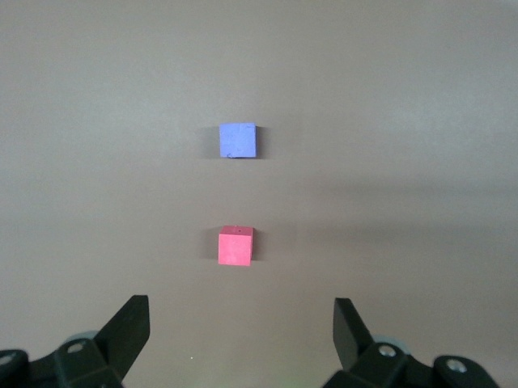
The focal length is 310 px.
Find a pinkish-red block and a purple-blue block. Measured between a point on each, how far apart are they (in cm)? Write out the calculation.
Pinkish-red block: pixel (235, 250), depth: about 58.0 cm
Purple-blue block: pixel (236, 135), depth: about 54.6 cm
Gap across the image: about 20.7 cm
Depth gap = 58.0 - 54.6 = 3.4 cm
Total distance = sqrt(gap across the image^2 + depth gap^2) = sqrt(20.7^2 + 3.4^2) = 21.0 cm
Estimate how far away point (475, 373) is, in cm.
9.3
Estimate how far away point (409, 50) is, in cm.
57.1
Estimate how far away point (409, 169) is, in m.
0.606
